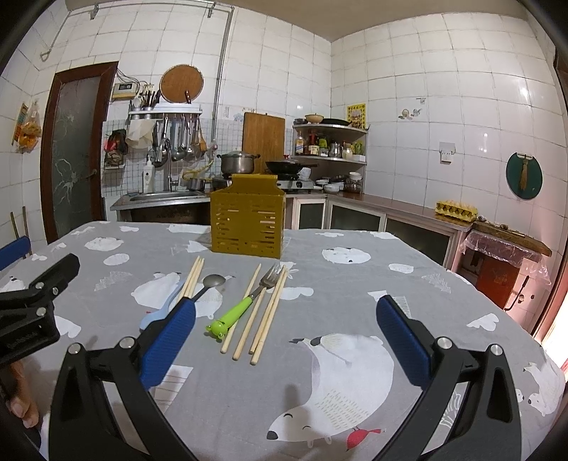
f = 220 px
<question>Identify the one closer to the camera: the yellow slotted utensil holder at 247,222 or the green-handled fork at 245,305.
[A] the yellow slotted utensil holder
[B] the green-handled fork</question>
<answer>[B]</answer>
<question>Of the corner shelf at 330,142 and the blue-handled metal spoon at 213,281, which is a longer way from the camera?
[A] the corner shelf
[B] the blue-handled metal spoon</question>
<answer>[A]</answer>
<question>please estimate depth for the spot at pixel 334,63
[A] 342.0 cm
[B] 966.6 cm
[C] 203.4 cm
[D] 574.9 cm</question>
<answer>[C]</answer>
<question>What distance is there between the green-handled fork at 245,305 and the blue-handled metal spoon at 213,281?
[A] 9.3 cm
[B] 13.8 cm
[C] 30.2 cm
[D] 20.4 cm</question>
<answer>[A]</answer>
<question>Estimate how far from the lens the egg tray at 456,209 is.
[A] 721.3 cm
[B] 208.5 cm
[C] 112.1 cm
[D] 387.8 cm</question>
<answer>[C]</answer>
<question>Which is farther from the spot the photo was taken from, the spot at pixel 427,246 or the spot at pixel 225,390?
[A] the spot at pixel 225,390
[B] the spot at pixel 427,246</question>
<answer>[B]</answer>
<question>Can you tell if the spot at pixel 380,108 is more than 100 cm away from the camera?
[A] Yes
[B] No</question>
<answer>[A]</answer>
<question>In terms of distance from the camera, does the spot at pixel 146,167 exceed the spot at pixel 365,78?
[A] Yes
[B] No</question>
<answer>[B]</answer>
